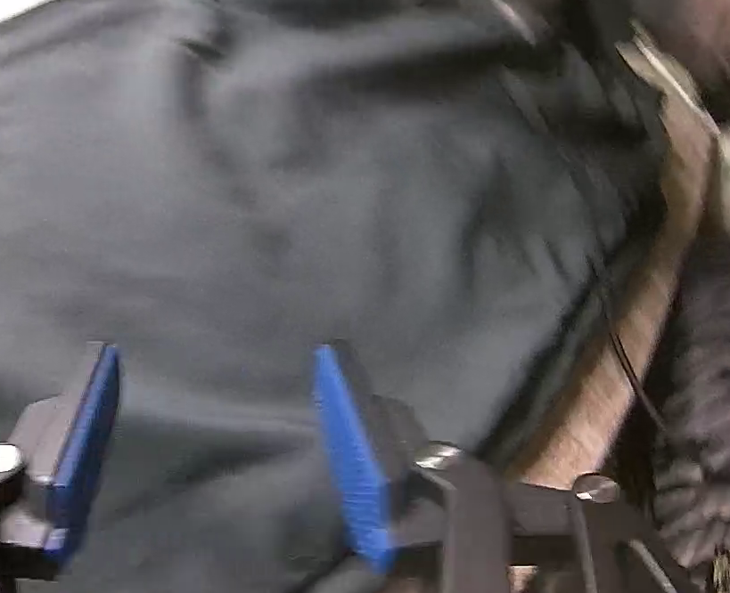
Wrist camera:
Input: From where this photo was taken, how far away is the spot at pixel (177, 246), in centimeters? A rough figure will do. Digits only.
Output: 18
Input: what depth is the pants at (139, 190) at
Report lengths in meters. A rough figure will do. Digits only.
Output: 0.18
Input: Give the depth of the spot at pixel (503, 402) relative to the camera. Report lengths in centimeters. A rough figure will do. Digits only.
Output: 20
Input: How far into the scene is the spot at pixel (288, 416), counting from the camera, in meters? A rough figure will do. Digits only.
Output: 0.17
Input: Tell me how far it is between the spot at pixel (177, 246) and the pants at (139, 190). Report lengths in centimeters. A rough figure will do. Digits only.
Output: 3
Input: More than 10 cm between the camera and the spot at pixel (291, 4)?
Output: yes
